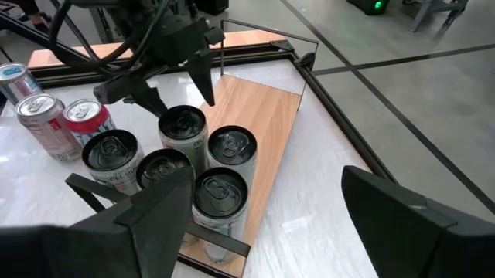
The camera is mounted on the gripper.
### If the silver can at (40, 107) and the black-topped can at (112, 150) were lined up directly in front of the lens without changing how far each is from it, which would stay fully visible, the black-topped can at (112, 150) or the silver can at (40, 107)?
the black-topped can

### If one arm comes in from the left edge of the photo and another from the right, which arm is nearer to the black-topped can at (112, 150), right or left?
left

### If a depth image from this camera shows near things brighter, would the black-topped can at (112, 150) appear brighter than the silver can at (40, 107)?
yes

